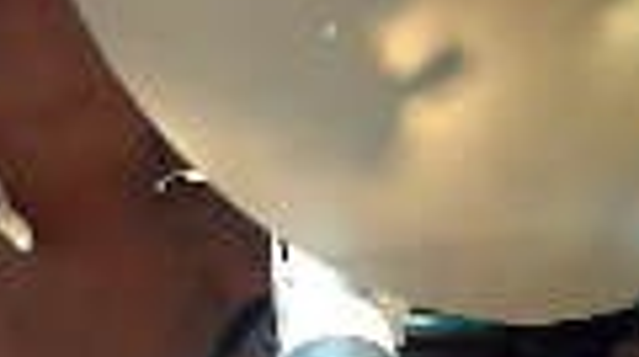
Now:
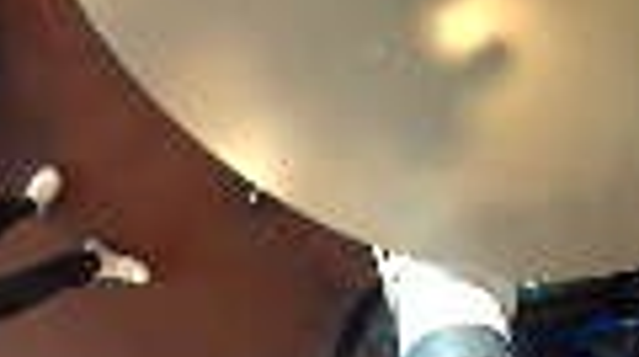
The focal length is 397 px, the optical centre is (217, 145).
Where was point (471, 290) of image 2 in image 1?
[365, 307]
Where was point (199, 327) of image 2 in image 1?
[76, 306]
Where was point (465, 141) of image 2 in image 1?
[394, 153]
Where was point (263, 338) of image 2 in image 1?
[138, 330]
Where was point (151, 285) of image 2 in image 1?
[32, 251]
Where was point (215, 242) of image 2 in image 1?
[112, 222]
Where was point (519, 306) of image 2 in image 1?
[406, 337]
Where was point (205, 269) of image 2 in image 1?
[95, 247]
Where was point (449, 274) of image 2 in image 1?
[348, 285]
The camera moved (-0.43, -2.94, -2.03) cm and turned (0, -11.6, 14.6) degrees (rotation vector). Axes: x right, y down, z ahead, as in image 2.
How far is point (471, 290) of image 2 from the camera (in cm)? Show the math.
In image 1: (365, 307)
Lens distortion: too large to triangulate
Depth ~ 28.8 cm
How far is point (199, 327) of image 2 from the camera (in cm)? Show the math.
In image 1: (76, 306)
Lens distortion: too large to triangulate
Depth ~ 149.7 cm
